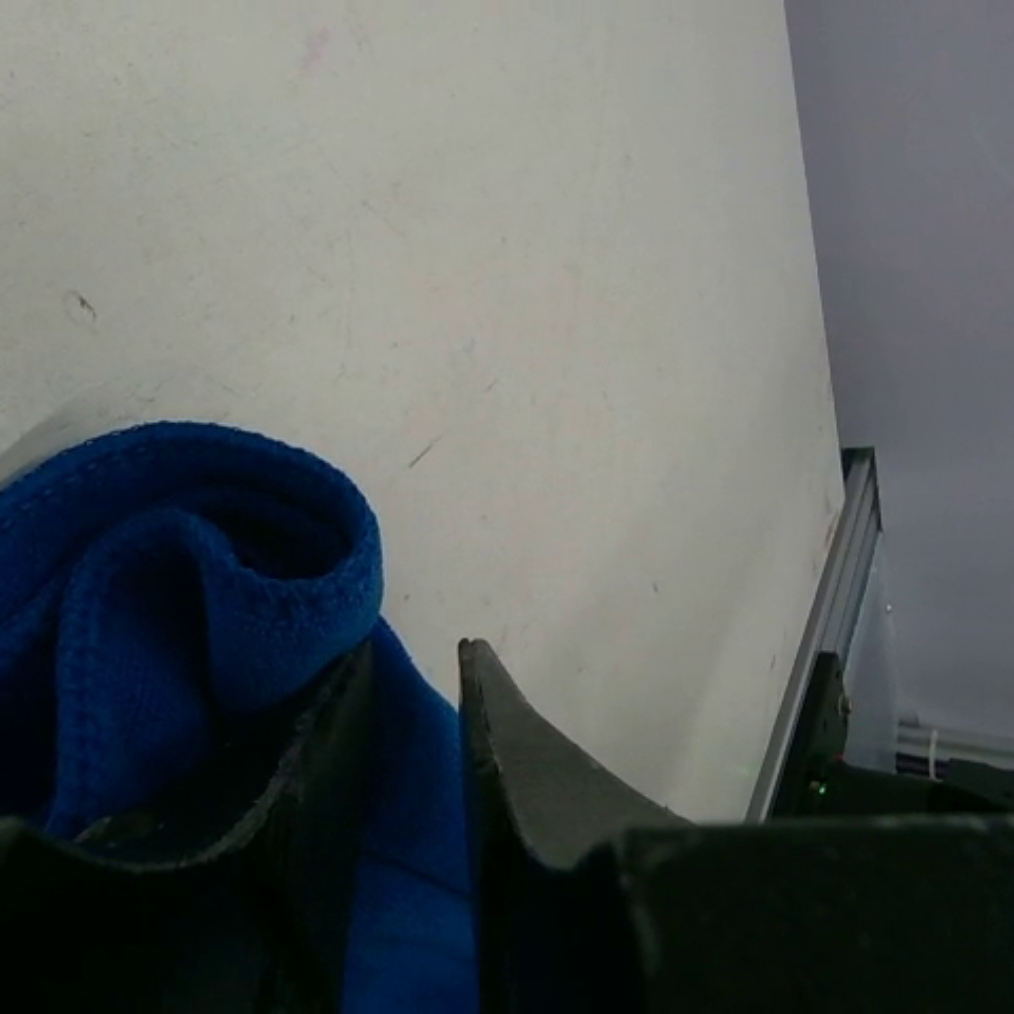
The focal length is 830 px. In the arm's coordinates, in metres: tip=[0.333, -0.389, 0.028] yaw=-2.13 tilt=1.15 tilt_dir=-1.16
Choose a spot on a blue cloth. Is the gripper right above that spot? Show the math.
Blue cloth: pixel (172, 575)
Where the gripper would land: (406, 648)
Error right in the image ≈ -0.045 m
Error up in the image ≈ 0.015 m
Image right, in the arm's axes = (cos(yaw), sin(yaw)) = (cos(-2.13), sin(-2.13)) = (-0.531, -0.848)
Image up, in the arm's axes = (-sin(yaw), cos(yaw)) = (0.848, -0.531)
Move = error right × image right + error up × image up = -0.045 × (-0.531, -0.848) + 0.015 × (0.848, -0.531) = (0.037, 0.030) m
Goal = tip + move = (0.333, -0.389) + (0.037, 0.030) = (0.370, -0.359) m
Distance to move = √(0.037² + 0.030²) = 0.048 m
Lined up (within 0.02 m)? 0.048 ≥ 0.02, so no
